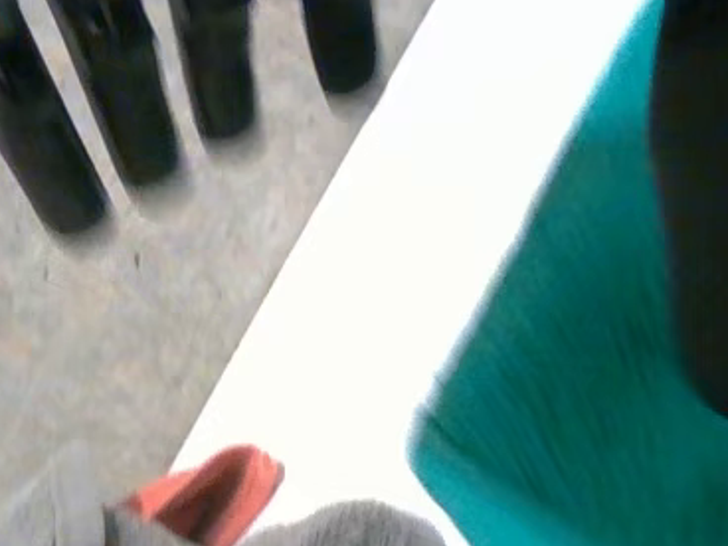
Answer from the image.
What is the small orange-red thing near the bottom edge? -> A folded piece of cloth
Find the distance between the spot at pixel column 30, row 273 and the orange cloth seen at column 212, row 489. -> 27.0 cm
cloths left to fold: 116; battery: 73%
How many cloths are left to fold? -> There are 116 cloths left to fold.
Would the spot at pixel column 428, row 99 be farther from the viewpoint than the orange cloth seen at column 212, row 489? -> yep
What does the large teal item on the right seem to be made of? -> It seems to be made of soft woven or knitted fabric.
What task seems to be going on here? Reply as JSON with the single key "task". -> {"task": "handling or sorting pieces of cloth"}
